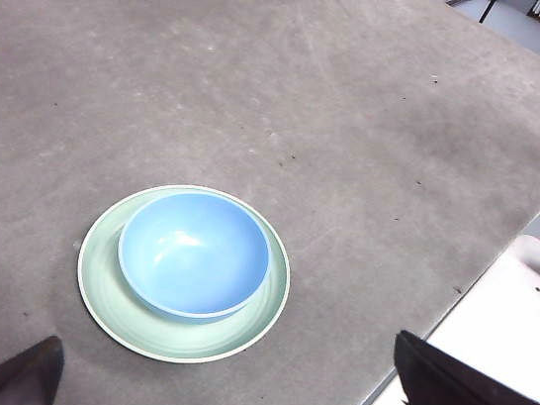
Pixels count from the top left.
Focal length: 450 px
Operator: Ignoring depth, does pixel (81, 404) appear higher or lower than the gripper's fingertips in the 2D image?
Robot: lower
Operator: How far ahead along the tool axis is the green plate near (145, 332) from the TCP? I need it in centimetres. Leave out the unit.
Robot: 24
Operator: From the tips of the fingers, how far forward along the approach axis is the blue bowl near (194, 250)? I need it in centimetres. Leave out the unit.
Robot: 32
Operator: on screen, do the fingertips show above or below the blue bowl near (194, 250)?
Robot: below
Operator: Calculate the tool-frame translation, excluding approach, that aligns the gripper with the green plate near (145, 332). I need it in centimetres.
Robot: left by 8, down by 15
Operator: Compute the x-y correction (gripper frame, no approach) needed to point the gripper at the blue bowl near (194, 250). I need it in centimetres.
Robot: left by 4, down by 10
